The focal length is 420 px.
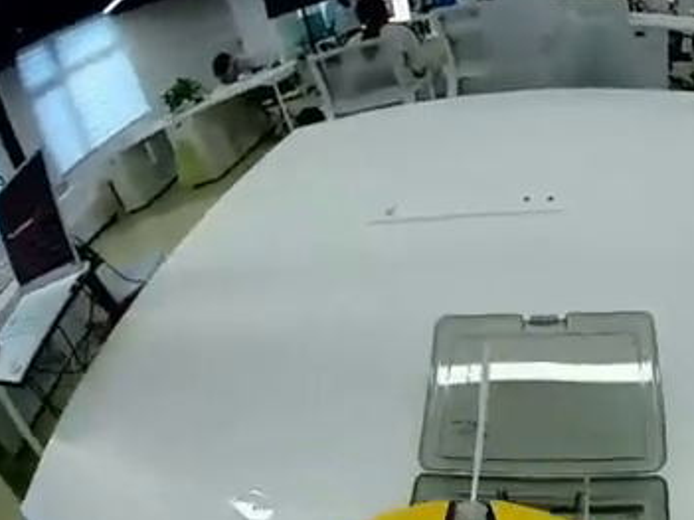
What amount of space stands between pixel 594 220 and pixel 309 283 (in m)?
0.37

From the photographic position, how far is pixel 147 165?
4244 millimetres

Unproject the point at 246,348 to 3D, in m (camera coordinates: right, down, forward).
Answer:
(-0.125, 0.102, 0.487)

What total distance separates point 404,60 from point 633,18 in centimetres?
170.5

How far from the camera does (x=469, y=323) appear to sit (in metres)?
0.30

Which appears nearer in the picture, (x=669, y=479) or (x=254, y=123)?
(x=669, y=479)

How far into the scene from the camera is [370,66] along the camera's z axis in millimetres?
1955

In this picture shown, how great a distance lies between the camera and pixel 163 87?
466.6cm

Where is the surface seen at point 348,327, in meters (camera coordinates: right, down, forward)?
(0.002, 0.072, 0.450)

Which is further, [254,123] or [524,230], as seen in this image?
[254,123]

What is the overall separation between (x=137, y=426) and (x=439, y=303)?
0.41 m

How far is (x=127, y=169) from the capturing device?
4054mm

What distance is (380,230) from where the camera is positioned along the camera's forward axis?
0.59 metres

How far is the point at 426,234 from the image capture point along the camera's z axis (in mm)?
543

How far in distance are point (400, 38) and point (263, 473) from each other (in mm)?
2020

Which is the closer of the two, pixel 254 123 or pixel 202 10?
pixel 254 123

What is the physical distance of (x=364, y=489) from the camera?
29.1cm

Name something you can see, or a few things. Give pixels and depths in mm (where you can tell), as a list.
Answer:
- thin clear divider (477, 441)
- box (548, 400): 244 mm
